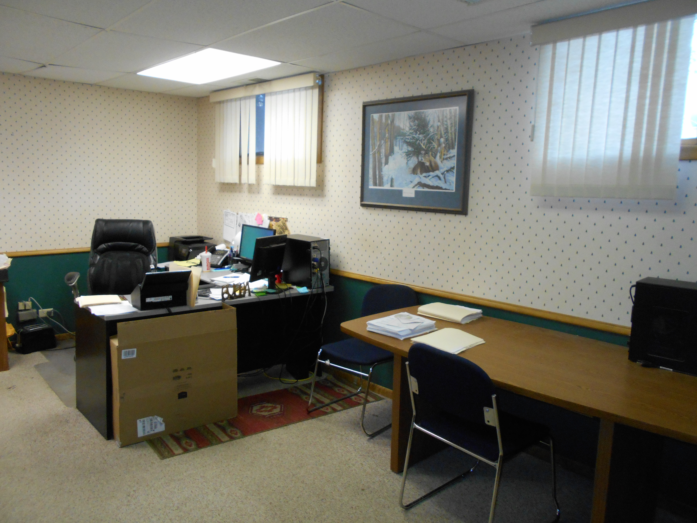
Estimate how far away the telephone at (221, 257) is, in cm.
485.2
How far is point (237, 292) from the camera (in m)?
3.34
